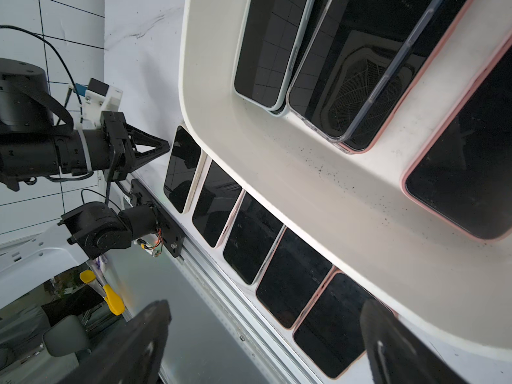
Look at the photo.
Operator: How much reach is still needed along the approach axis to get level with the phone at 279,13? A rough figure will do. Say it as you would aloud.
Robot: two hundred eleven millimetres
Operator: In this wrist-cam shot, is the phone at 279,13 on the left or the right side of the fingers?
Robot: right
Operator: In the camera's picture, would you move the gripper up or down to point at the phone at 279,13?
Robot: up
